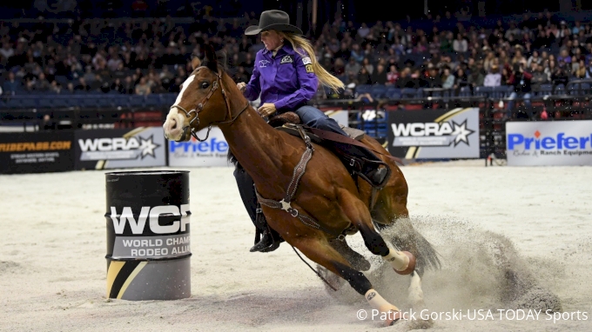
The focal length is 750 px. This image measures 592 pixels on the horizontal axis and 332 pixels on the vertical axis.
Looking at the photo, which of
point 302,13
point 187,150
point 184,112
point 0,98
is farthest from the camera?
point 302,13

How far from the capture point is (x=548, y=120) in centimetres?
1611

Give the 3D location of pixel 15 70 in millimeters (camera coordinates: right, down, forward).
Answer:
(-9918, -3367, 26609)

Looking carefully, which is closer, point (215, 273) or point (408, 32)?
point (215, 273)

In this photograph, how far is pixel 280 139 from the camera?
5262 millimetres

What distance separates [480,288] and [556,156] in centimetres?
1103

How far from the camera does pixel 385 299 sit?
5.61 metres

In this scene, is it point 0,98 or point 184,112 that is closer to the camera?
point 184,112

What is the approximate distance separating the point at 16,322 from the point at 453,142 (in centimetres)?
1333

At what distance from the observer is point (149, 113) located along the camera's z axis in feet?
65.8

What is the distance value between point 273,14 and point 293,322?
2.24m

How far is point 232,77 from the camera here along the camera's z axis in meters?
5.21

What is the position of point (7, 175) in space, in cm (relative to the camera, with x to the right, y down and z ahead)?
(-670, 21, 1748)

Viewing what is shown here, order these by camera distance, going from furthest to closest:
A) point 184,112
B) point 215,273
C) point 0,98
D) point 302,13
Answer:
point 302,13 → point 0,98 → point 215,273 → point 184,112

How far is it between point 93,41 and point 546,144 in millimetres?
19939

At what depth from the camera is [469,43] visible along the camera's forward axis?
25.2 meters

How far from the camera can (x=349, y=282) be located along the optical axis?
514 centimetres

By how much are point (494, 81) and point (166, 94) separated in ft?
33.1

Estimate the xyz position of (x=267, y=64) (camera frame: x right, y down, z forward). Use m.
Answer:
(-0.21, -0.76, 5.63)

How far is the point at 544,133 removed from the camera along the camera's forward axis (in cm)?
1611

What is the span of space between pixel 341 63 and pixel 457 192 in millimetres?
12842

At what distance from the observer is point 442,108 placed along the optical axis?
1831 centimetres
